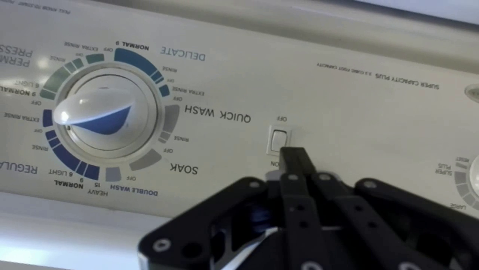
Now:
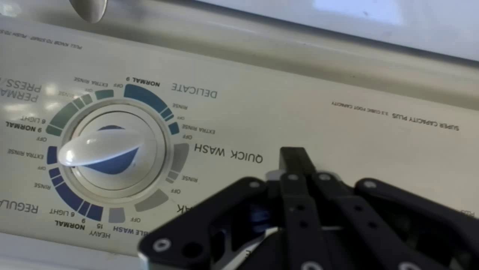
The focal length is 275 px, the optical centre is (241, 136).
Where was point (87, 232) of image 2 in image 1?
[85, 190]
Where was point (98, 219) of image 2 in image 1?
[96, 178]
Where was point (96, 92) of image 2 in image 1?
[87, 56]
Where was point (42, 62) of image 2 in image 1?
[31, 28]
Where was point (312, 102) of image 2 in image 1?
[298, 64]
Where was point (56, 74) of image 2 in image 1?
[46, 39]
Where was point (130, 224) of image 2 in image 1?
[126, 183]
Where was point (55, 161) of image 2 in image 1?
[51, 123]
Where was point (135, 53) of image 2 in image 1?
[123, 18]
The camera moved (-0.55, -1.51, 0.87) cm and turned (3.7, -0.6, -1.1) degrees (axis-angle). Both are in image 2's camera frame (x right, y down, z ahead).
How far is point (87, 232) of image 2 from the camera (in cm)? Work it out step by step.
In image 1: (85, 190)
Lens distortion: small
Without the rotation = (85, 190) rotated by (-3.7, 0.6, 1.1) degrees = (85, 205)
Parallax in y = 205 − 232 = -27 px
Pixels from centre = 205 − 136 = 69 px
Depth = (focal length × move down − pixels from centre × move ahead) ÷ parallax = (275 × (-1.51) − 69 × 0.87) ÷ (-27) = (-415.25 − 60.03) ÷ (-27) = -475.28 ÷ (-27) = 17.6 cm
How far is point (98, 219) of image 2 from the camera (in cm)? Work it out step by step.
In image 1: (96, 178)
Lens distortion: small
Without the rotation = (96, 178) rotated by (-3.7, 0.6, 1.1) degrees = (97, 193)
Parallax in y = 193 − 219 = -26 px
Pixels from centre = 193 − 136 = 57 px
Depth = (focal length × move down − pixels from centre × move ahead) ÷ parallax = (275 × (-1.51) − 57 × 0.87) ÷ (-26) = (-415.25 − 49.59) ÷ (-26) = -464.84 ÷ (-26) = 17.9 cm
